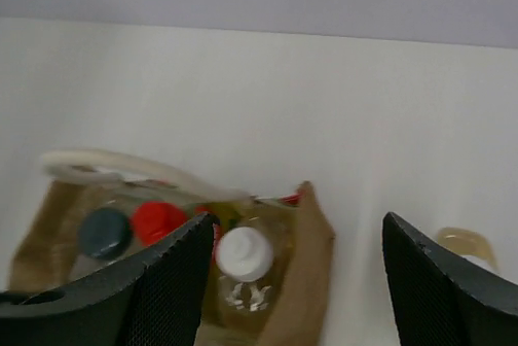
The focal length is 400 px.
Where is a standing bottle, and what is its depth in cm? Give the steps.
Location: (467, 246)
Edge pixels: (440, 229), (495, 258)
Apparent size = √((495 - 440)² + (258 - 229)²) = 62 px
Actual size ≈ 3.8 cm
Distance from the camera = focal length × actual size / apparent size = 400 × 3.8 / 62 = 24.5 cm
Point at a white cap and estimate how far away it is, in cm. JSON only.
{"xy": [245, 252], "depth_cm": 24.1}
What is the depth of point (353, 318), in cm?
38.7
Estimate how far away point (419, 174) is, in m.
0.441
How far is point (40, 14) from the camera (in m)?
0.639
